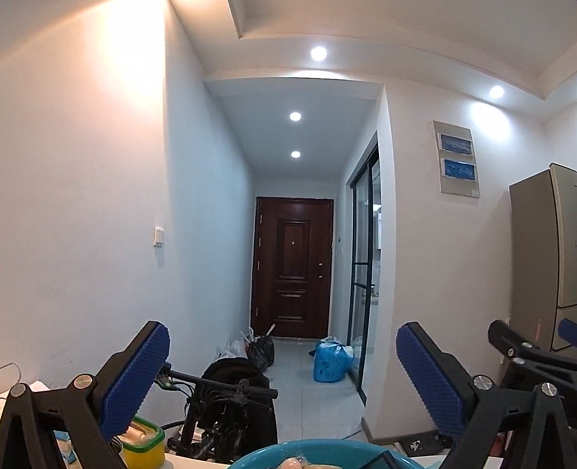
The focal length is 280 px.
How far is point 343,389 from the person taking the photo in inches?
89.45

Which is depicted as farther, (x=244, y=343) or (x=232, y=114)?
(x=244, y=343)

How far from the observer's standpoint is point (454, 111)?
1.562 metres

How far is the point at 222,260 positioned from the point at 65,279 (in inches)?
74.22

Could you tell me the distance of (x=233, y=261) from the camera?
296.5 centimetres

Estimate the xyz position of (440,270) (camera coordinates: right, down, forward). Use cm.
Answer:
(90.8, 20.9, 145.2)

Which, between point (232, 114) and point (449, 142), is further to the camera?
point (232, 114)

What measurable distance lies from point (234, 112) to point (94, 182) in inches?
69.66

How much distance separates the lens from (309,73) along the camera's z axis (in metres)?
1.637

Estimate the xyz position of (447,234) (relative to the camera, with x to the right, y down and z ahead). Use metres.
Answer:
(0.965, -0.007, 1.473)

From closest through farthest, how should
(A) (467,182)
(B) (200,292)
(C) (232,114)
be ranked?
(A) (467,182) < (B) (200,292) < (C) (232,114)

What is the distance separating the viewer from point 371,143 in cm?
212.2

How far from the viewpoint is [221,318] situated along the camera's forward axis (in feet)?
8.184

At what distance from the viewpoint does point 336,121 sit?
234.9 cm

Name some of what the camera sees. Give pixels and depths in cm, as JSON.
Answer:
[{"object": "yellow tub", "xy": [146, 444], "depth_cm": 34.3}]

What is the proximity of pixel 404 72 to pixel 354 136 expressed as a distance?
1.075 metres

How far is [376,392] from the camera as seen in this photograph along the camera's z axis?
1483 mm

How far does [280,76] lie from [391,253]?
1.358 metres
